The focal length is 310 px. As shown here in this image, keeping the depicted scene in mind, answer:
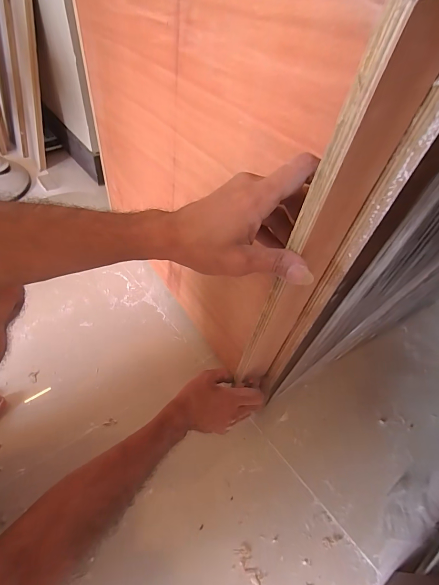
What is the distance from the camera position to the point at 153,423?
1.325 feet

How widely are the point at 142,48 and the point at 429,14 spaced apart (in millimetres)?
428

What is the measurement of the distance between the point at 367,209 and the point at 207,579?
53.0cm

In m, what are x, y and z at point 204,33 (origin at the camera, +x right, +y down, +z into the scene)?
(-0.021, -0.269, 0.361)

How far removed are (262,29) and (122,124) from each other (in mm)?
408

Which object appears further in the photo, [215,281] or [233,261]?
[215,281]

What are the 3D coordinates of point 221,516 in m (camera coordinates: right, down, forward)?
(0.002, 0.373, 0.464)

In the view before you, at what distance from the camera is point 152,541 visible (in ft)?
1.41

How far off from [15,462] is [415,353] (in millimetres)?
871

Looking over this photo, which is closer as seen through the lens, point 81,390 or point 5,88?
point 81,390

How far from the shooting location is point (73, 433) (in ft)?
1.69

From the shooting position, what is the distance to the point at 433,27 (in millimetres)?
184

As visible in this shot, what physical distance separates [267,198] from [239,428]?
45.9 cm

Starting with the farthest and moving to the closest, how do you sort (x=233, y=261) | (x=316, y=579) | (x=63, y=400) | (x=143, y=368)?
1. (x=143, y=368)
2. (x=63, y=400)
3. (x=316, y=579)
4. (x=233, y=261)

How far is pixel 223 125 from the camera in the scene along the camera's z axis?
1.275 feet

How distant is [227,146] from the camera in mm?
396

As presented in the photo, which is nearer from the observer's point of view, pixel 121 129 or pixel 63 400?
pixel 63 400

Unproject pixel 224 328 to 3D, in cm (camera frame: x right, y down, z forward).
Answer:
(0.5, 7.7, 58.9)

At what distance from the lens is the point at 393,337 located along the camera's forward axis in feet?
2.46

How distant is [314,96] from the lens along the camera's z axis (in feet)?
0.93

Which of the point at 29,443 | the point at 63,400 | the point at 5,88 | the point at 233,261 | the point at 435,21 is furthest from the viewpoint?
the point at 5,88

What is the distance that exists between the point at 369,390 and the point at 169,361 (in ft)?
1.39

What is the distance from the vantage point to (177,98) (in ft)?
1.47
